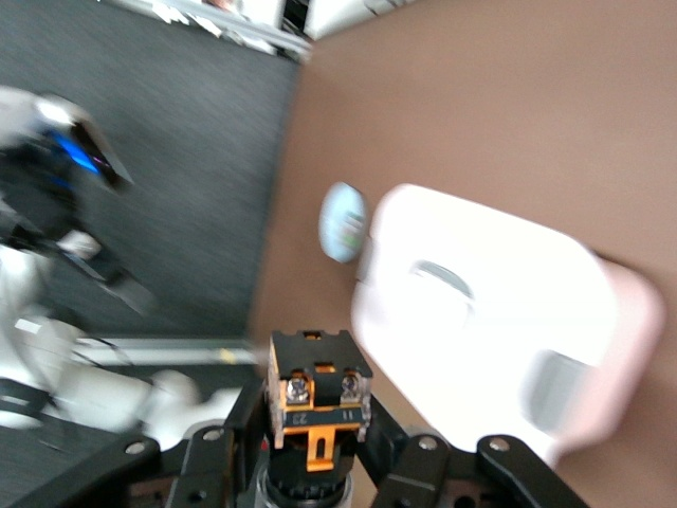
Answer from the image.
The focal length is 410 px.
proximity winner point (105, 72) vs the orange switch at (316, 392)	The orange switch at (316, 392).
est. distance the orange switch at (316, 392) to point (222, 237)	154 cm.
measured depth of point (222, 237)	159 cm.
